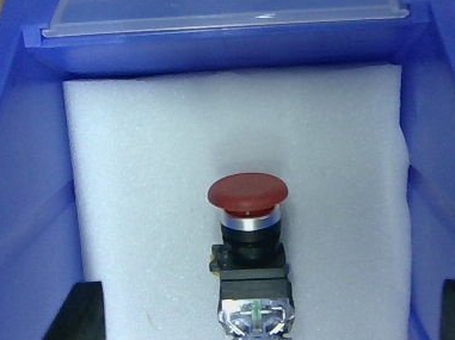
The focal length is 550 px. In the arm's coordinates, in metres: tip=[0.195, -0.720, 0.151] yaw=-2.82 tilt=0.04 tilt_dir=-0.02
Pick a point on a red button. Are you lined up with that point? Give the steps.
Red button: pixel (240, 193)
Spot straight below the gripper: (271, 197)
Offset right in the picture ≈ -0.015 m
Offset up in the picture ≈ 0.001 m
Picture right, in the arm's axes = (cos(yaw), sin(yaw)) = (cos(-2.82), sin(-2.82)) = (-0.949, -0.316)
Picture up, in the arm's axes = (-sin(yaw), cos(yaw)) = (0.316, -0.949)
Move = offset right · picture right + offset up · picture up = -0.015 · (-0.949, -0.316) + 0.001 · (0.316, -0.949) = (0.015, 0.004) m
Goal = tip + move = (0.195, -0.720) + (0.015, 0.004) = (0.210, -0.716) m
Length of the move = √(0.015² + 0.004²) = 0.016 m
Lined up (within 0.02 m)? 0.016 < 0.02, so yes
